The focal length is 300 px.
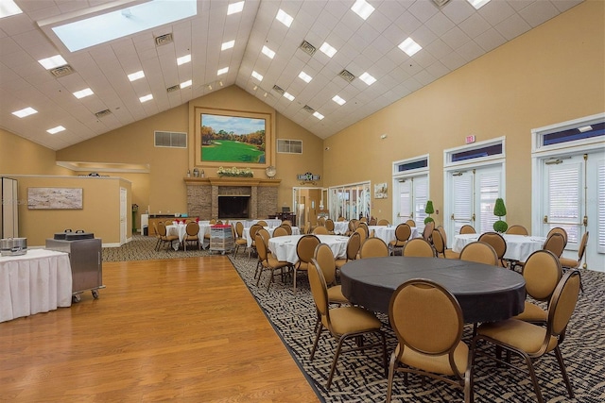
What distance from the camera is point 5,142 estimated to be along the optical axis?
920 cm

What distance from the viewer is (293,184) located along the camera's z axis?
16.5 m

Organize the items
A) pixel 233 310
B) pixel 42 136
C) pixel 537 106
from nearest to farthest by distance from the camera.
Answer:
pixel 233 310 → pixel 537 106 → pixel 42 136

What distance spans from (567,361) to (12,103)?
1179 centimetres

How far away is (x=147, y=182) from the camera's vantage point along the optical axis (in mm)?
16641

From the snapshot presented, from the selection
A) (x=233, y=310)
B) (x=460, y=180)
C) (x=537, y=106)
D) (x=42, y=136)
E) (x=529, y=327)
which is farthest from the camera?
(x=42, y=136)

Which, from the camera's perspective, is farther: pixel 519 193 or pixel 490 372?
pixel 519 193

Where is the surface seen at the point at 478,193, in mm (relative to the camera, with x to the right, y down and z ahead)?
(4638, -224, 7914)

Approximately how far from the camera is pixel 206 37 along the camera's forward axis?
900 cm

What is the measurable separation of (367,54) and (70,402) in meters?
9.62

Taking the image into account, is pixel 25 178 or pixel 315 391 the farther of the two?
pixel 25 178

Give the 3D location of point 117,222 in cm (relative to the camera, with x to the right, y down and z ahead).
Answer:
(-647, 73, 1052)

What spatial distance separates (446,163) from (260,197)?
9469 millimetres

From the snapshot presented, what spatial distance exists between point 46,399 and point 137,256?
6.79m

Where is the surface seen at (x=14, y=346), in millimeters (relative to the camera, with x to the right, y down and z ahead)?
(-2837, 1435, 2965)

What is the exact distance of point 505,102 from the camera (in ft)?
22.9

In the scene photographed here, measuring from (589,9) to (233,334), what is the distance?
805cm

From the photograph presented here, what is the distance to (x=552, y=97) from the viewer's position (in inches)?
239

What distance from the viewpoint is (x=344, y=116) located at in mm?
13336

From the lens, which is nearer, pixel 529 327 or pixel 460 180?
pixel 529 327

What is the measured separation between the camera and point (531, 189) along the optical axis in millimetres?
6449

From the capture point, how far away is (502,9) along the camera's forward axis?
6.20 metres

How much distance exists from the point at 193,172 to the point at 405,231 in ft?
36.8
